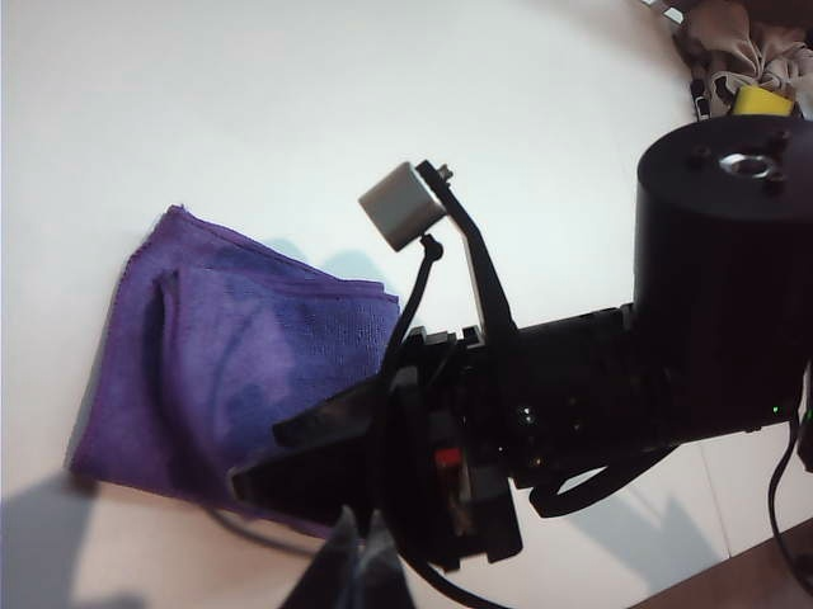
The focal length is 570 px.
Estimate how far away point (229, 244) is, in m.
0.321
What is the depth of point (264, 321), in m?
0.315
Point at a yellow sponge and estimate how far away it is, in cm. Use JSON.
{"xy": [755, 100], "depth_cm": 75.4}
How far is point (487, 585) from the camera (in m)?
0.368
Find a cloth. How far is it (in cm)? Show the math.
Location: (233, 335)
Edges: (182, 498), (276, 252)
Apparent size = √((276 - 182)² + (498 - 252)²) = 263 px
Real size ≈ 14.1 cm
Distance = focal length × real size / apparent size = 570 × 14.1 / 263 = 30.6 cm
